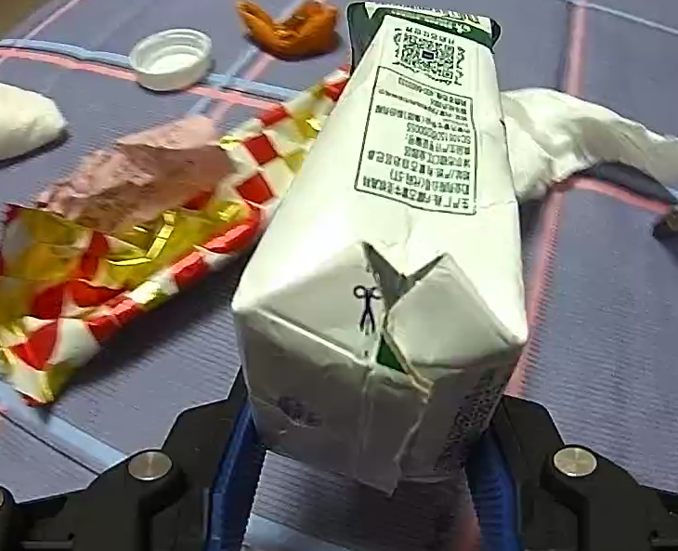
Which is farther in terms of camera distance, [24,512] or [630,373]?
[630,373]

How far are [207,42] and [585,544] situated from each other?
266mm

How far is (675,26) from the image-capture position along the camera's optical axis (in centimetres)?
30.3

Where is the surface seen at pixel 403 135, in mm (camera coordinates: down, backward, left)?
(-22, -90, -10)

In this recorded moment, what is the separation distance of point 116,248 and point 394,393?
0.13 m

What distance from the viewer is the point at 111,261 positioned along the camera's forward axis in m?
0.17

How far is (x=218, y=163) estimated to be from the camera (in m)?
0.18

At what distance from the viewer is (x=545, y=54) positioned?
0.28m

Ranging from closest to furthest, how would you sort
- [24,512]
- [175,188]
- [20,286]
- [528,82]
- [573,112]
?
[24,512], [20,286], [175,188], [573,112], [528,82]

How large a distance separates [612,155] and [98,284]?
0.650ft

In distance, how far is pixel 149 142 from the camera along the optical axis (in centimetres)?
17.1

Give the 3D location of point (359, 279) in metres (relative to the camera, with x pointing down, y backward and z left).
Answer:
(0.000, -0.075, -0.003)

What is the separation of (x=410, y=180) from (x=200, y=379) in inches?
4.46

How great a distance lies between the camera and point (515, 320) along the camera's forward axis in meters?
0.07

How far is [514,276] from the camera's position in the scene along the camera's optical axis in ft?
0.25

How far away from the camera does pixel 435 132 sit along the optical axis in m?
0.09

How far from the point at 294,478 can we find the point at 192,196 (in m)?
0.10

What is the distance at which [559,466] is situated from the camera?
0.08 m

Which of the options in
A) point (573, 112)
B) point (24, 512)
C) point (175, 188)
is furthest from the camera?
point (573, 112)

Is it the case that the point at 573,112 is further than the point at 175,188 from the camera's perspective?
Yes

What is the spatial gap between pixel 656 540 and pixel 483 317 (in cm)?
4.2

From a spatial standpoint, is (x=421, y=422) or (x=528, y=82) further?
(x=528, y=82)

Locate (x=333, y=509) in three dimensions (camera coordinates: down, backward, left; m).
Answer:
(0.065, -0.149, 0.002)
